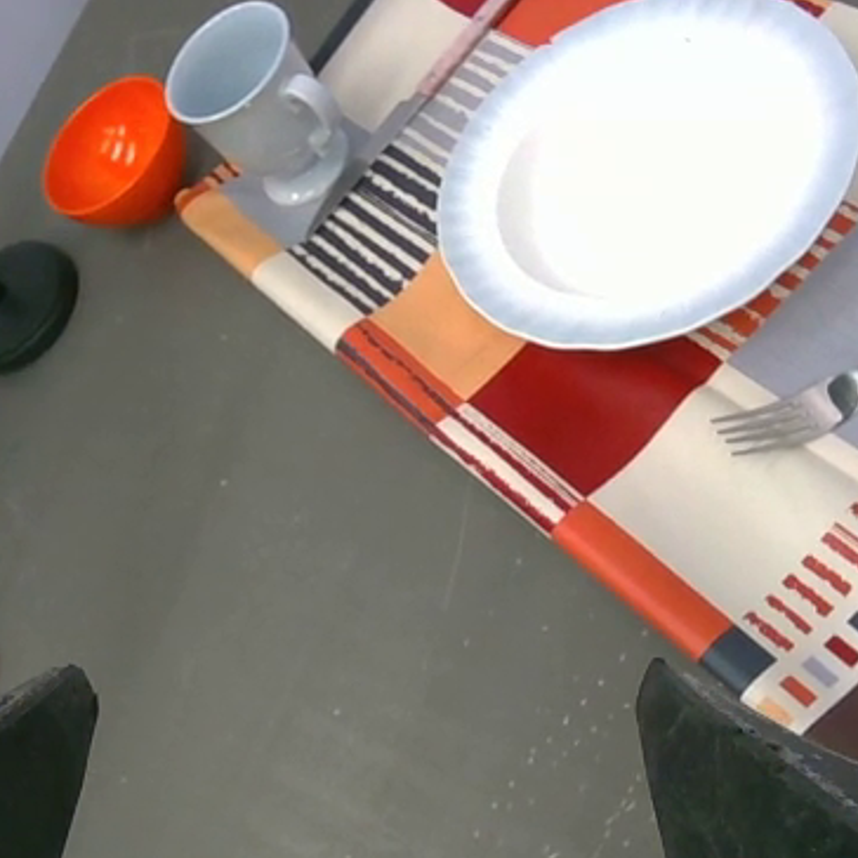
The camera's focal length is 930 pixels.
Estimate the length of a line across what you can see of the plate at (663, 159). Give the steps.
Real size ≈ 20.7 cm
Opposite edges: (449, 270), (851, 69)
Size in pixels = √((851 − 449)² + (270 − 69)²) = 449 px
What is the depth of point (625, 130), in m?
0.493
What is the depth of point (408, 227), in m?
0.558
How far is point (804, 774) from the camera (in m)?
0.100
